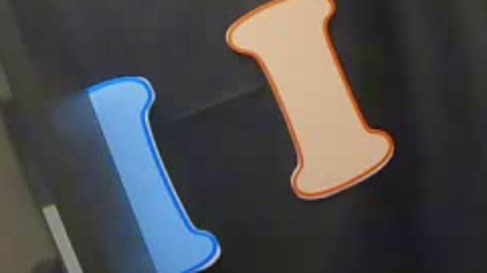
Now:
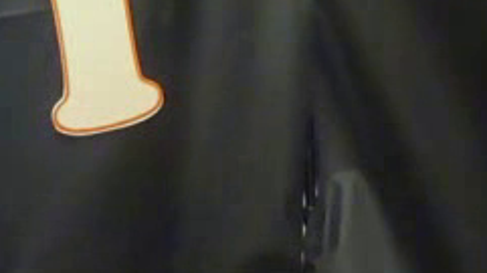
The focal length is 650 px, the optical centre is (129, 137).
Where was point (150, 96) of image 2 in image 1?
[380, 144]
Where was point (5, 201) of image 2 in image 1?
[261, 272]
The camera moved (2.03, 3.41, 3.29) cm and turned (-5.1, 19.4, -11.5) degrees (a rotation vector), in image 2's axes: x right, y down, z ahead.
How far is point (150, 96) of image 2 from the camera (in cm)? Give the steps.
Same point in image 1: (380, 144)
Lens distortion: too large to triangulate
Depth ≈ 92.2 cm
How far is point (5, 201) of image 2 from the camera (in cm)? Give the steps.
Same point in image 1: (261, 272)
Lens distortion: too large to triangulate
Depth ≈ 86.4 cm
